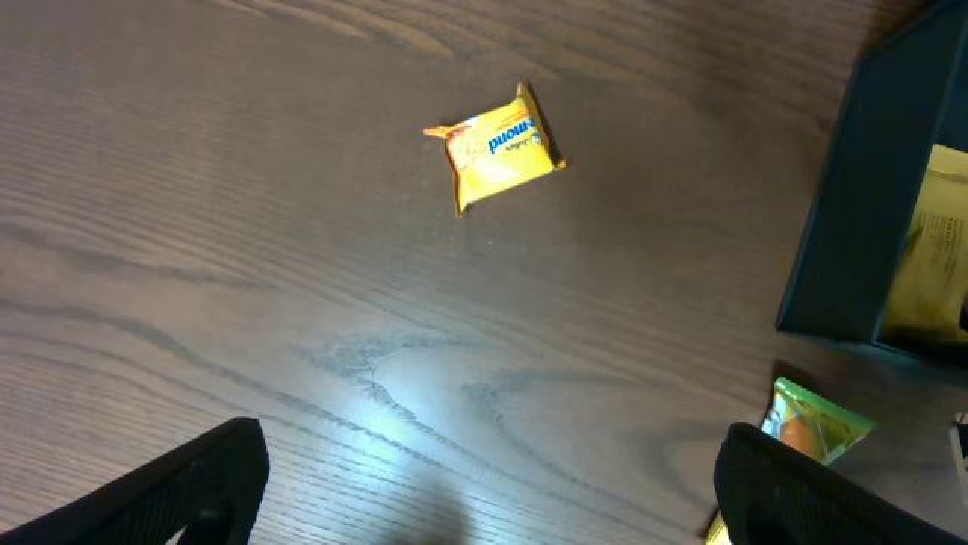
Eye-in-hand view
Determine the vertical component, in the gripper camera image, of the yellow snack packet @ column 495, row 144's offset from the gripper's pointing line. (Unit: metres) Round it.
Up 0.01 m
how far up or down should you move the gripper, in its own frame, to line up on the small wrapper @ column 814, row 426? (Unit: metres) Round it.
Down 0.13 m
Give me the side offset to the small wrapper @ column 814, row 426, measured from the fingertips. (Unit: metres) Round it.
Right 0.19 m
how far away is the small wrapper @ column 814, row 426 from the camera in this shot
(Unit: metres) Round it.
Approx. 0.28 m
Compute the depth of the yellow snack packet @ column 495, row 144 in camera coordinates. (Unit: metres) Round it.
Approx. 0.30 m
